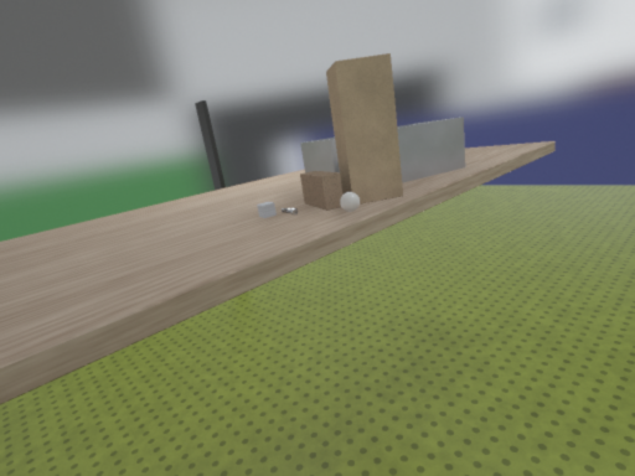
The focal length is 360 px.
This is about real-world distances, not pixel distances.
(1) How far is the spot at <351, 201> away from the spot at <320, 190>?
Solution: 7.8 cm
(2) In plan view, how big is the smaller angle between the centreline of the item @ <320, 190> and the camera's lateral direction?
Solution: 67 deg
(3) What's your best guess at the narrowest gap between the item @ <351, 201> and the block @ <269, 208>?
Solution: 12.7 cm
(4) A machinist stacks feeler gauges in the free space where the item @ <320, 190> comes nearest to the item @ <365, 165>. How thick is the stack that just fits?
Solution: 1.5 cm
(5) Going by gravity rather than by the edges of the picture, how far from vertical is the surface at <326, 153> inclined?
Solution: 0 deg
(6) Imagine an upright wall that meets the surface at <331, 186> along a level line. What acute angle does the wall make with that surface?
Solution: 0 deg
